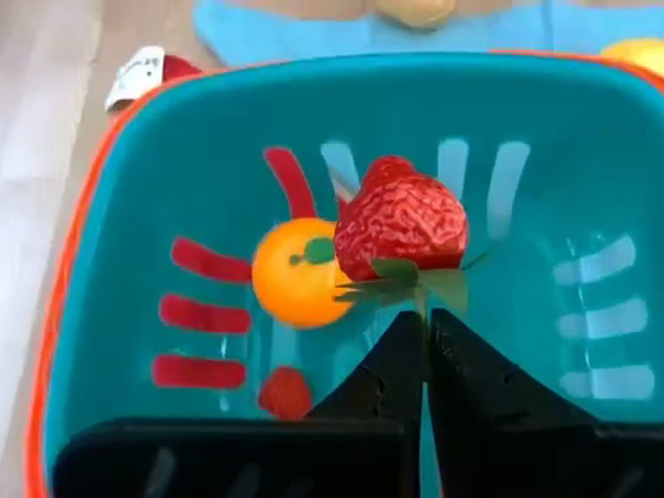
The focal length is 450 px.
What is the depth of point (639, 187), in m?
0.168
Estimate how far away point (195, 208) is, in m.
0.205
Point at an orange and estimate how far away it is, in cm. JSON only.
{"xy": [293, 282], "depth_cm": 19.4}
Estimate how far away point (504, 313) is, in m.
0.228
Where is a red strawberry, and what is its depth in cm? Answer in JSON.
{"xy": [401, 220], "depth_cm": 10.8}
